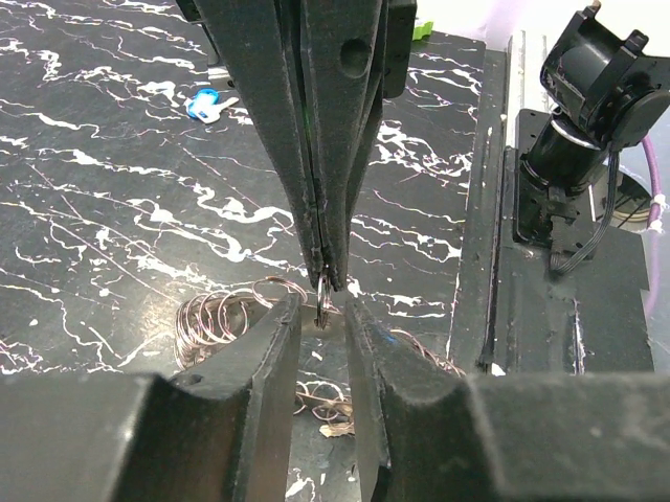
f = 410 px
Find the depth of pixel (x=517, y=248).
It's about 36.1 centimetres away.

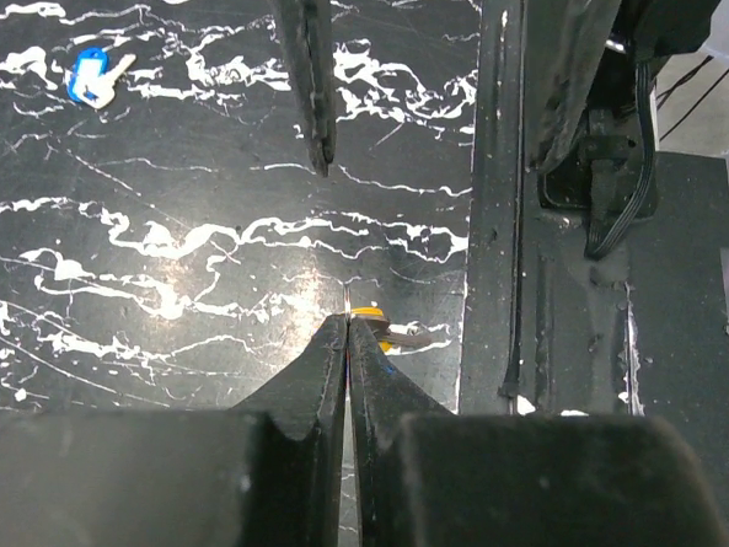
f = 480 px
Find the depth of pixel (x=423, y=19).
It's about 36.4 centimetres away.

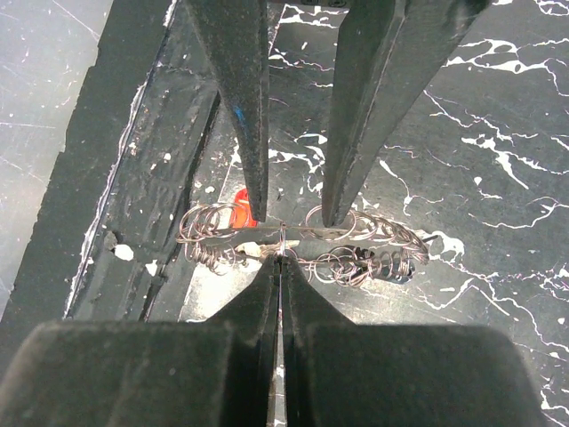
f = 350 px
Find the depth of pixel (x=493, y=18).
It's about 28.4 centimetres away.

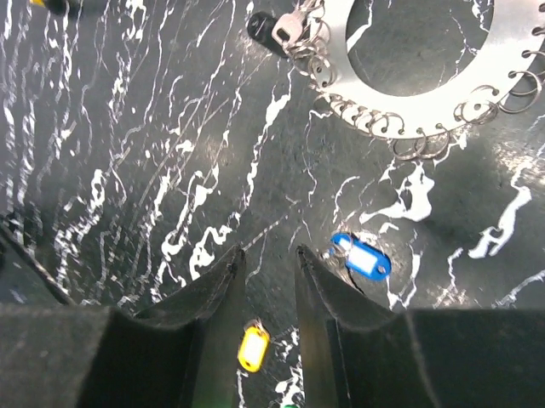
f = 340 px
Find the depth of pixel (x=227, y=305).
It's about 8.7 centimetres away.

